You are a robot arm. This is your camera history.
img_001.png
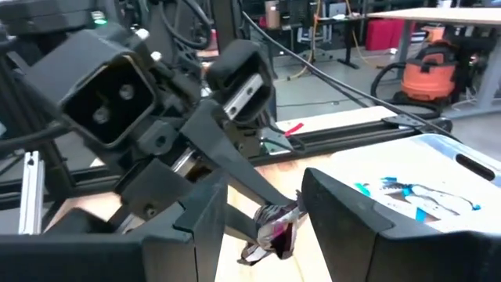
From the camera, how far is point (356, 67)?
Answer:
3.828 m
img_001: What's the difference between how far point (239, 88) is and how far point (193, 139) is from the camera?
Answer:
0.041 m
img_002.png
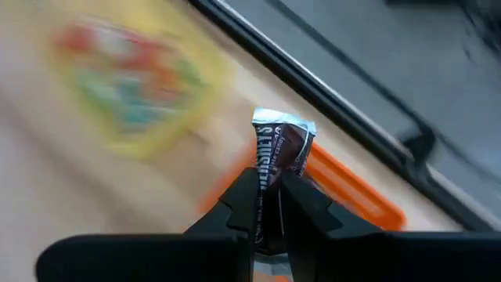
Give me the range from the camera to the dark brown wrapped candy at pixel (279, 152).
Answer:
0.103 m
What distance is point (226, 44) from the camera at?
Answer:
0.326 m
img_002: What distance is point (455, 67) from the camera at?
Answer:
1.624 m
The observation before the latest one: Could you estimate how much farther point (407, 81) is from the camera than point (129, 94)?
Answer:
2.413 m
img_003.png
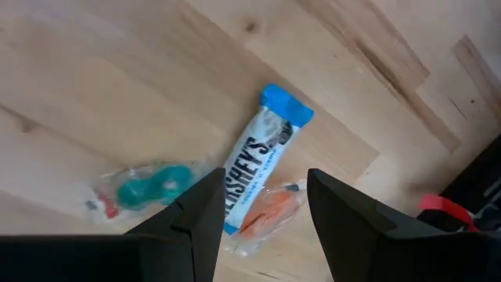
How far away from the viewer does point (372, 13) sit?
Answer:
0.137 m
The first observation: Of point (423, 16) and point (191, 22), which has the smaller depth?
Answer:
Point (191, 22)
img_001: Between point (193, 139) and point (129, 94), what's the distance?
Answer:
0.040 m
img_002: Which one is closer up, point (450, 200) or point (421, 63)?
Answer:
Point (450, 200)
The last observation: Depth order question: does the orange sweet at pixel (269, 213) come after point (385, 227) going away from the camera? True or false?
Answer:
True
